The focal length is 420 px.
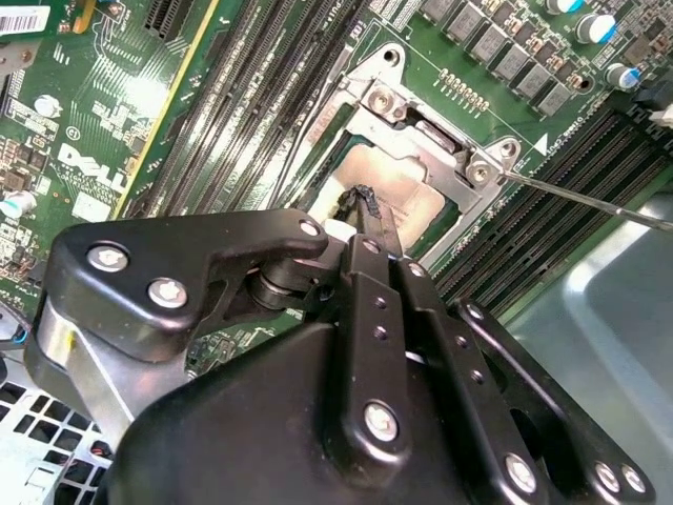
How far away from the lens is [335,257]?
123 millimetres

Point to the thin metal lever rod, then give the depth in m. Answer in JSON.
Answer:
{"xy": [589, 201], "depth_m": 0.118}

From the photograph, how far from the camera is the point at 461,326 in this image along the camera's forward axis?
10.5 cm

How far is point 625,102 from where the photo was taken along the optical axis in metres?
0.140

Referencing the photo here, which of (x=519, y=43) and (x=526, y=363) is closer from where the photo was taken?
(x=526, y=363)

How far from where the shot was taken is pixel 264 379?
7.1 centimetres

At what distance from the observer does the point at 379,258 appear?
0.396 feet

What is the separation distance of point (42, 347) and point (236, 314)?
4.2 cm

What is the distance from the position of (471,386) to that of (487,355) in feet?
0.113

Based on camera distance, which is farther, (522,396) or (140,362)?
(522,396)

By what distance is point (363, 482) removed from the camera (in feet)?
0.200

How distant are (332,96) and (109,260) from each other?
10.2 centimetres

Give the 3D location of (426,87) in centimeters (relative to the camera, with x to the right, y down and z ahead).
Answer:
(3.2, -5.7, 14.8)

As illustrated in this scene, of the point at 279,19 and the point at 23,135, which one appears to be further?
the point at 23,135

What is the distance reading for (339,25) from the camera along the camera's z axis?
13.7 cm

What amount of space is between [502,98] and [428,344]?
0.100m

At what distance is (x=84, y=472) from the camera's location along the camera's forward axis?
8.84 inches

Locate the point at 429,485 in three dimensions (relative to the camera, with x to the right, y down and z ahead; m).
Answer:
(0.015, 0.038, 0.067)
